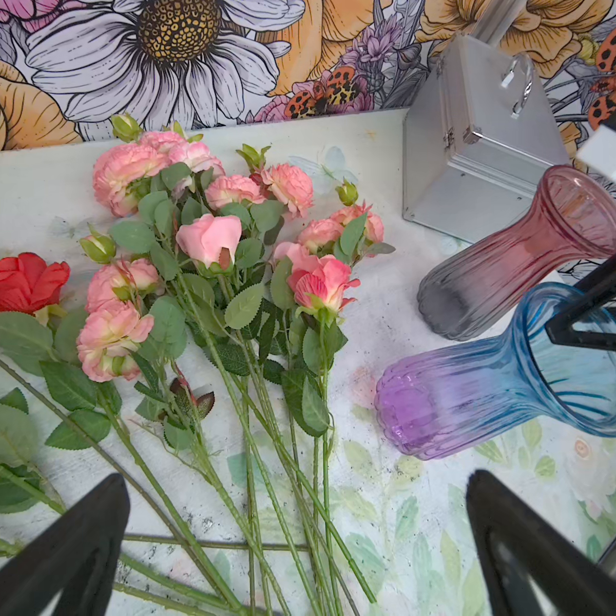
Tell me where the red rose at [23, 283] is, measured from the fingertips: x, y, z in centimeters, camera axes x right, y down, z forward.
-25.4, -6.3, 22.0
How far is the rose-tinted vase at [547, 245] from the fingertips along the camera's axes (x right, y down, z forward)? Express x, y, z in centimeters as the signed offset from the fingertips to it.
23.2, -9.8, 23.2
